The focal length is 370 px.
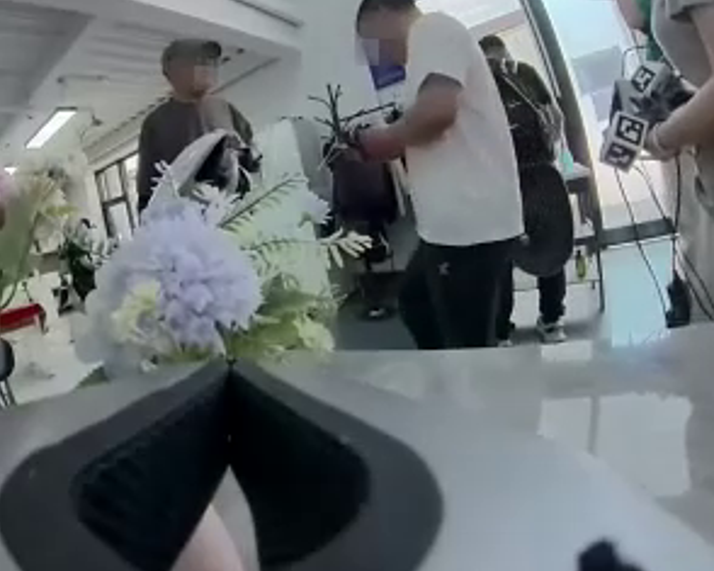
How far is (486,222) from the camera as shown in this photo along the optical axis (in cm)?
109.8

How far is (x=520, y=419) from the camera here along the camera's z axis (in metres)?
0.47

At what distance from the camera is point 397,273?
131.62 inches

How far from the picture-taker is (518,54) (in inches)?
109.43

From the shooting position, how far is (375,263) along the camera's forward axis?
3.13m
